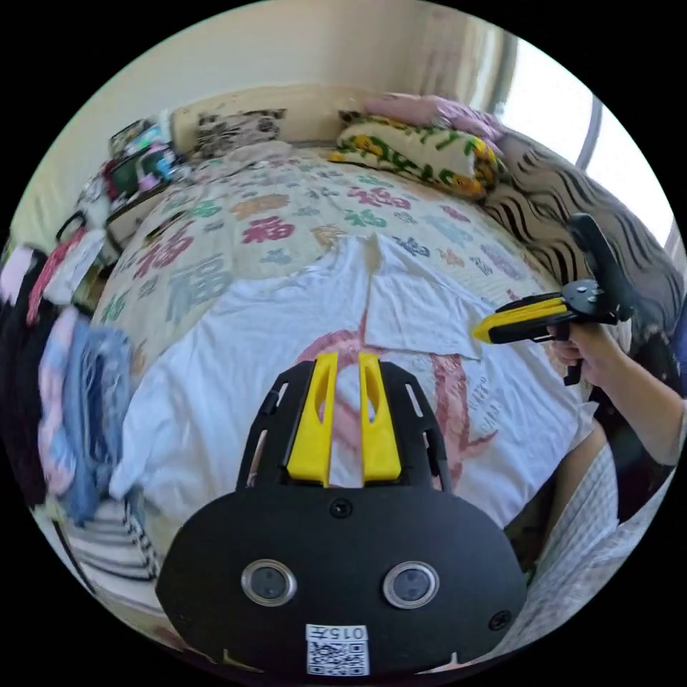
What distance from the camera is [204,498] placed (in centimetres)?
14.3

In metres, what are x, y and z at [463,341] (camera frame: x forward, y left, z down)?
(0.254, -0.163, -0.013)

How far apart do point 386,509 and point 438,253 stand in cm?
42.8

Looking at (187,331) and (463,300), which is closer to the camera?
(187,331)

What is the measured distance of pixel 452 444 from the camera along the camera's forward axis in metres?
0.19

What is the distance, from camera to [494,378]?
0.772 feet

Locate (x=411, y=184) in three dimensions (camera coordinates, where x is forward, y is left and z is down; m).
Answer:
(0.614, -0.259, -0.666)

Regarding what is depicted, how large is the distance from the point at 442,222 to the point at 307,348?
0.51 m

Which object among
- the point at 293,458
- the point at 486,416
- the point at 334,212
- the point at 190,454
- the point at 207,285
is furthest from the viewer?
the point at 334,212

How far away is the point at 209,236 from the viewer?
333 millimetres

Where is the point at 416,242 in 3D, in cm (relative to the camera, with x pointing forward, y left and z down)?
(35.9, -14.0, -21.9)

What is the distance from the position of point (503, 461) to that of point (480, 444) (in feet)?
0.16

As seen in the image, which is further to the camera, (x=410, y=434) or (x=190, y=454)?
(x=190, y=454)

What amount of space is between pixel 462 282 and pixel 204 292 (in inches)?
17.38

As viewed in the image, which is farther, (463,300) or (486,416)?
(463,300)

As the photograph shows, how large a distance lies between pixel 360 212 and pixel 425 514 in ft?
1.68

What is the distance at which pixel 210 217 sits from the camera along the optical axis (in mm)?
378

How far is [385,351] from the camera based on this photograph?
9.29 inches

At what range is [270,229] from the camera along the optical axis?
0.35 metres

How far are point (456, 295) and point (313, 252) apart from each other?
0.25 metres

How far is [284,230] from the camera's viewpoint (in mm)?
346

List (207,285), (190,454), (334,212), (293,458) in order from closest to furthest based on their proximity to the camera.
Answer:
(293,458)
(190,454)
(207,285)
(334,212)

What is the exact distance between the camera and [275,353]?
0.22 metres
